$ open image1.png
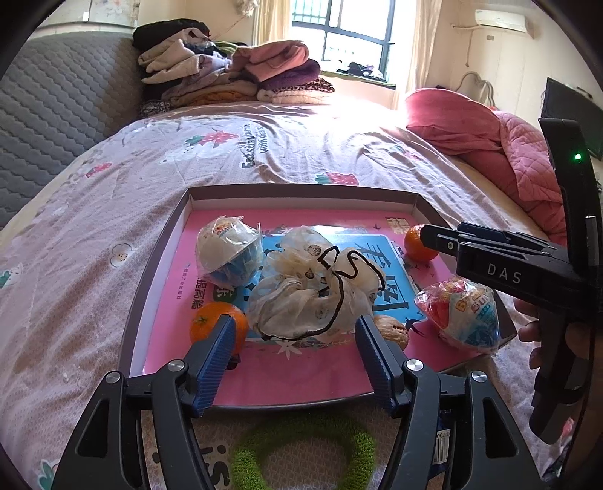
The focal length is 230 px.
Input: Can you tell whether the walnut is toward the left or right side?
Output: right
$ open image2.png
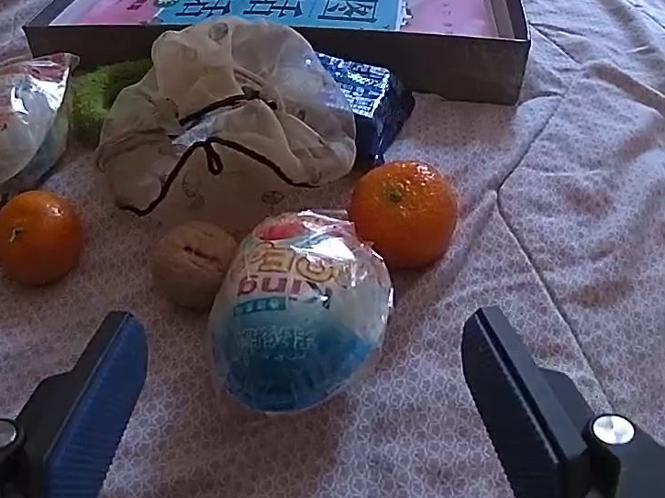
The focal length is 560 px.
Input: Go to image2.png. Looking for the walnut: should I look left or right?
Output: left
